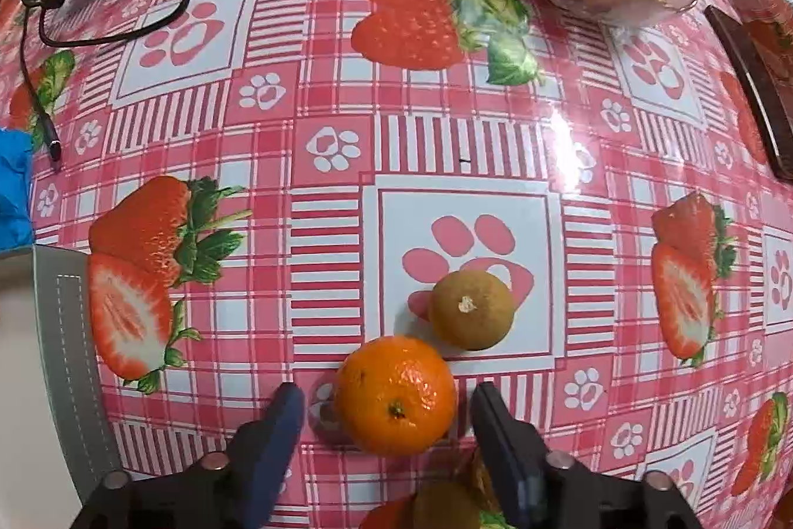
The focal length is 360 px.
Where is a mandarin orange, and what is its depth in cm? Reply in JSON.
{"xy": [395, 395], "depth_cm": 9.7}
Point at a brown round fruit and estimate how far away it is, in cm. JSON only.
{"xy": [472, 310], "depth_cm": 10.3}
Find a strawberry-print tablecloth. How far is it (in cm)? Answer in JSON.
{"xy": [335, 147], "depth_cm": 12.4}
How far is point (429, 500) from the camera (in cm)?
11.4
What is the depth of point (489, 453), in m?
0.093
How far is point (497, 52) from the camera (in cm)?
12.6
